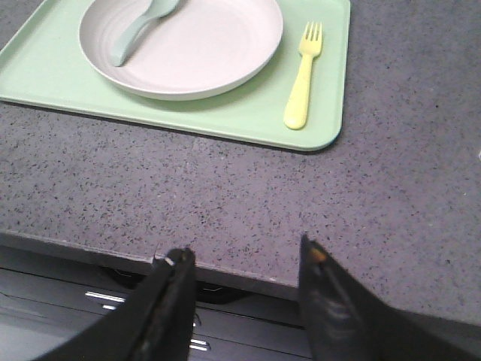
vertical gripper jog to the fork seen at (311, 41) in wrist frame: 6.1 centimeters up
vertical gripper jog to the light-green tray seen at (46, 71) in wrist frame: 3.0 centimeters up
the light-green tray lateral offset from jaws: 21.6 centimeters left
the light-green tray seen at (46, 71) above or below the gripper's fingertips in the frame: above
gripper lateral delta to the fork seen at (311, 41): 8.0 centimeters right
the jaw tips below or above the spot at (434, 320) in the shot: above
